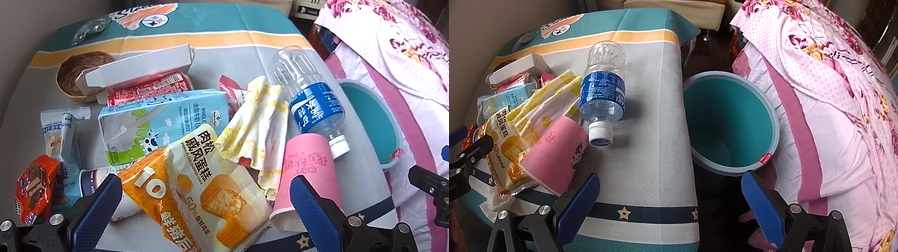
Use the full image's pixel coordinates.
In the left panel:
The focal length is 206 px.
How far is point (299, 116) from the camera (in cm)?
22.6
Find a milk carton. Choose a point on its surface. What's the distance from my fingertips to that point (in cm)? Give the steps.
Where the fingertips would meet: at (203, 174), depth ≈ 13.1 cm
Milk carton: at (163, 124), depth ≈ 18.1 cm
Ahead = object depth − fingertip depth = 18.1 − 13.1 = 5.0 cm
Right of the fingertips ≈ -3.6 cm
Down from the fingertips ≈ -3.2 cm
Total distance = √(ahead² + right² + down²) = √(5.0² + (-3.6)² + (-3.2)²) = 6.9 cm
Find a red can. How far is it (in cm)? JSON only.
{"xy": [149, 90], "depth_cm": 21.4}
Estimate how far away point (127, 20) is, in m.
0.40
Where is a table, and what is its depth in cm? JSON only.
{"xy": [243, 44], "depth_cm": 35.6}
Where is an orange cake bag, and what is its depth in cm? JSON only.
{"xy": [197, 197], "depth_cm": 15.5}
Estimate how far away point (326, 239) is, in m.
0.06
